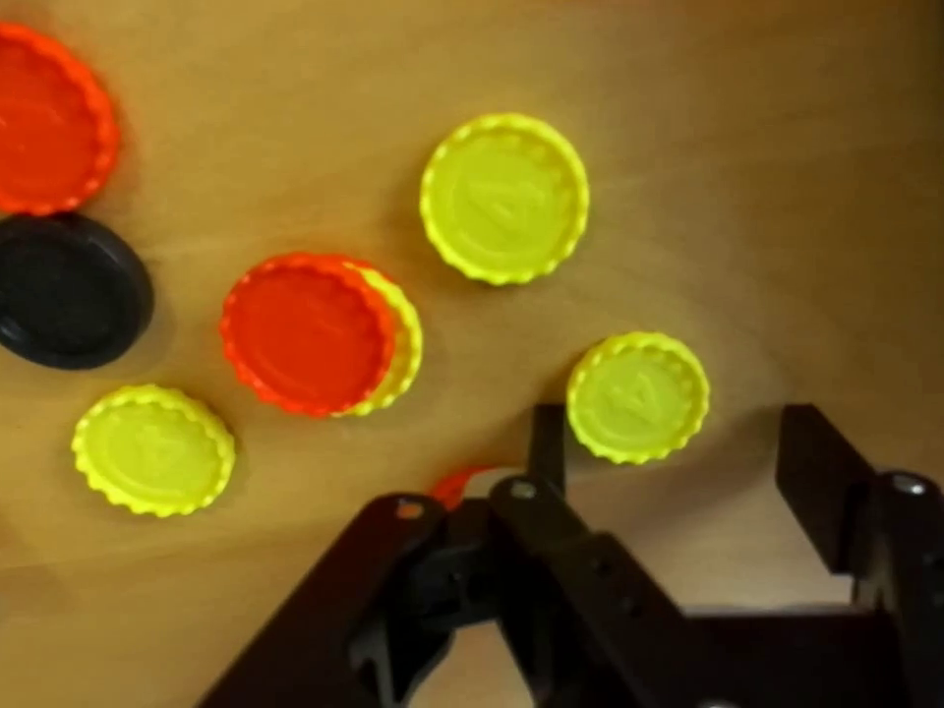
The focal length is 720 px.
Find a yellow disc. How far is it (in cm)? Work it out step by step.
Pixel: (638, 398)
Opposite edges: (564, 398), (709, 398)
Apparent span = 709 - 564 = 145 px
Physical span ≈ 3.2 cm
Depth = focal length · physical span / apparent span = 720 · 3.2 / 145 = 15.9 cm
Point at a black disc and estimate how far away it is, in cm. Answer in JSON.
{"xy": [58, 289], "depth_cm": 13.7}
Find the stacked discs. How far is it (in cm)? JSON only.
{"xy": [309, 335], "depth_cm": 13.7}
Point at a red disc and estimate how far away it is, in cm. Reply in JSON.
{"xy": [15, 117], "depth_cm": 12.3}
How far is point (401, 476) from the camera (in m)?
0.17
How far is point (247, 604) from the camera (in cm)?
18.7
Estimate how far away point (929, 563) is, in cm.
9.6
